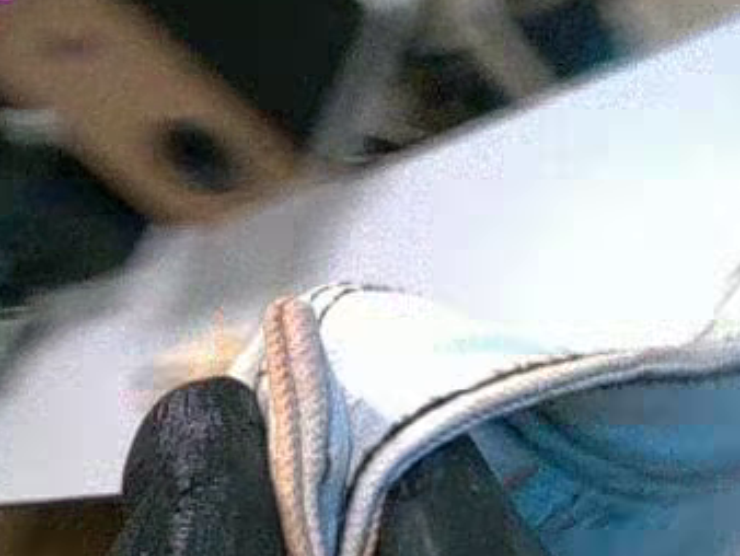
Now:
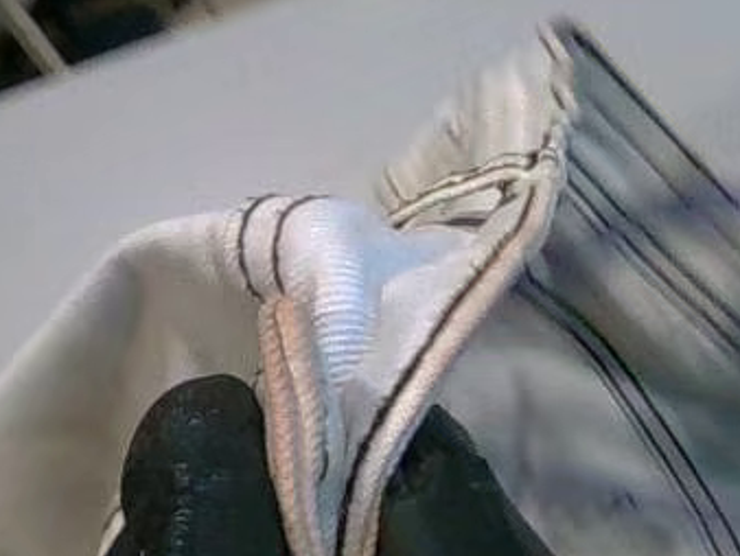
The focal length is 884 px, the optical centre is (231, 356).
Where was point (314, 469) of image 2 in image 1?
moved
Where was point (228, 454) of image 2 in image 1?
on the gripper
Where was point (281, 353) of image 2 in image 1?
moved
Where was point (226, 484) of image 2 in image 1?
on the gripper
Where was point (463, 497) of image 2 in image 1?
on the gripper
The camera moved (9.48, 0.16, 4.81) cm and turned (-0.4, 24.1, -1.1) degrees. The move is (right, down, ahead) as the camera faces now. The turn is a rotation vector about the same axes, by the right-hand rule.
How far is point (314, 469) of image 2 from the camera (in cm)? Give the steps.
Match in image 1: it moved, so can't triangulate
Depth by eye ≈ 6.7 cm
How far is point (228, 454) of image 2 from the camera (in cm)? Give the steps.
Match in image 1: it moves with the camera, so can't triangulate
Depth by eye ≈ 6.8 cm
